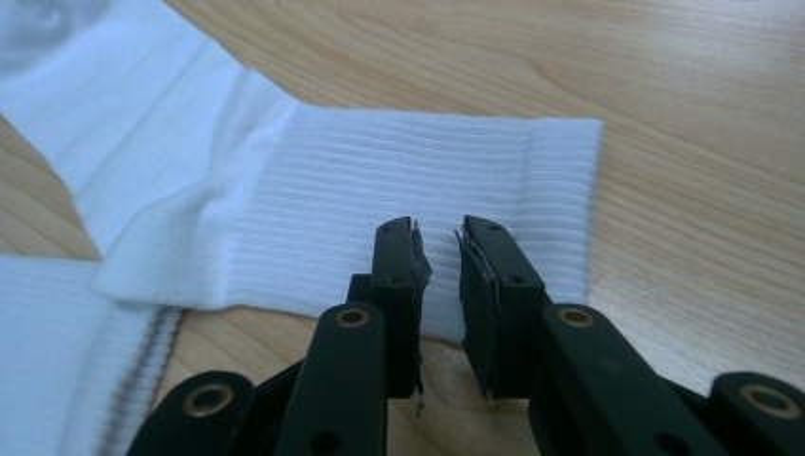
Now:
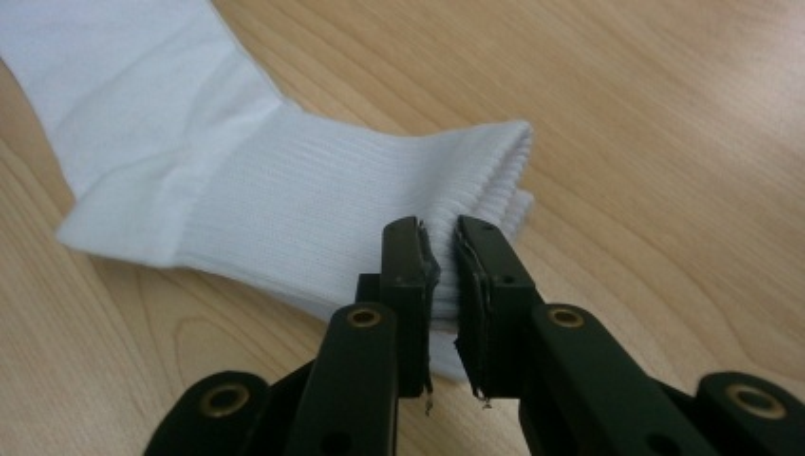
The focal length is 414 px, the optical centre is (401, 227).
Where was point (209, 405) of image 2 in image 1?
on the gripper
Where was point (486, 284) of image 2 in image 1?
on the gripper
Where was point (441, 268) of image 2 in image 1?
moved
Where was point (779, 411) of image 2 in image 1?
on the gripper
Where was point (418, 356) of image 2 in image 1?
on the gripper
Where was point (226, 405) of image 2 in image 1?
on the gripper
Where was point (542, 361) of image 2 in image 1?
on the gripper
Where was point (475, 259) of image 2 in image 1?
on the gripper
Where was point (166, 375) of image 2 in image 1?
out of view
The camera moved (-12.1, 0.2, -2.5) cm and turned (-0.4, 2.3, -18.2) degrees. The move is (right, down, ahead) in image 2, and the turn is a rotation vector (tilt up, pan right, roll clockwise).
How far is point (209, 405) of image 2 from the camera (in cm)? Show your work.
Same point in image 1: it moves with the camera, so can't triangulate
Depth by eye ~ 5.4 cm
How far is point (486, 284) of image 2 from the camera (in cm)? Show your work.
Same point in image 1: it moves with the camera, so can't triangulate
Depth by eye ~ 7.5 cm
